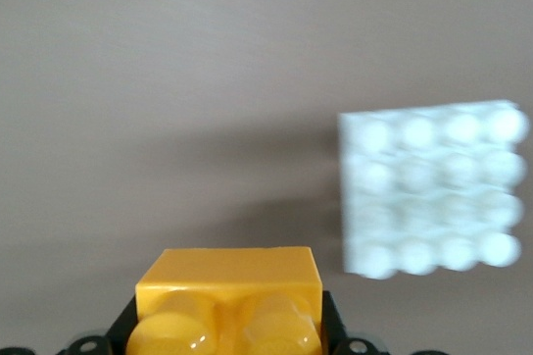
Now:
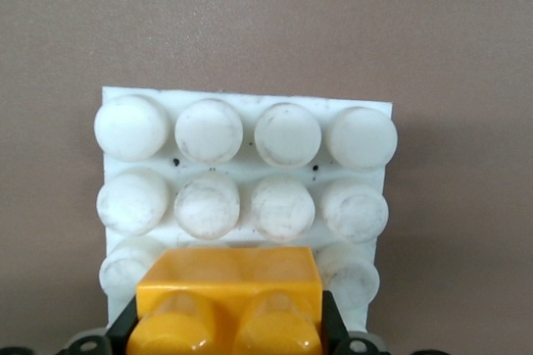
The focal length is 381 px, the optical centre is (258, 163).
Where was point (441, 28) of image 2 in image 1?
out of view
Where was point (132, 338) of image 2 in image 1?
on the gripper
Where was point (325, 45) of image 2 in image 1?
[471, 75]
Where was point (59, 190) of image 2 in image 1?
[317, 184]
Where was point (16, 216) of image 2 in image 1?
[291, 203]
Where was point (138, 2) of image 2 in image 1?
[361, 65]
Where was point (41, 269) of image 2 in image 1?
[307, 234]
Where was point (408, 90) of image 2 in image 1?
[522, 94]
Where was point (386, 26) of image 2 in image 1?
[506, 58]
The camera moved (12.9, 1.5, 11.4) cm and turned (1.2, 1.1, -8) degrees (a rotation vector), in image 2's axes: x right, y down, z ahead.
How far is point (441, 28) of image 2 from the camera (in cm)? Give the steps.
Same point in image 1: out of view, so can't triangulate
Depth by eye: about 16.9 cm
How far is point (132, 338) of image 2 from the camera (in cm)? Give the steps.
Same point in image 1: it moves with the camera, so can't triangulate
Depth by eye: about 11.0 cm
